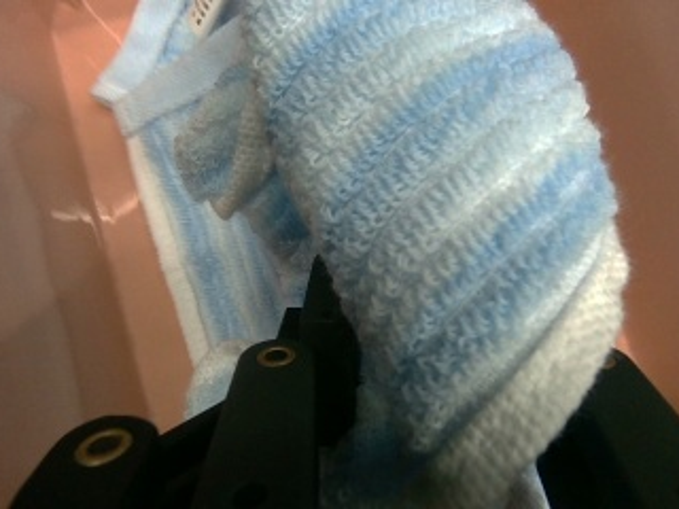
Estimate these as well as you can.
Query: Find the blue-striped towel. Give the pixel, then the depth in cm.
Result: [467, 213], 6.8cm
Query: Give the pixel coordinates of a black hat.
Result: I can't tell, because I don't see any black hat.
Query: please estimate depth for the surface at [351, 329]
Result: 7.7cm
